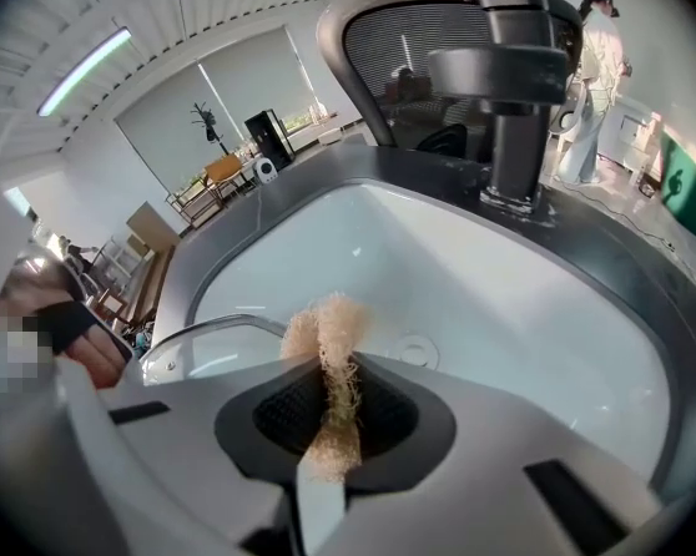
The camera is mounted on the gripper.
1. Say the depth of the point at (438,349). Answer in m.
0.222
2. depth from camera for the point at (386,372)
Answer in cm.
8.6
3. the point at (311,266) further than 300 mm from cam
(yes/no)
no
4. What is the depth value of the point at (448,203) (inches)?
6.3
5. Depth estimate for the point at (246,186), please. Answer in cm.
289.6
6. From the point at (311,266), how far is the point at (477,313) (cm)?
21.2
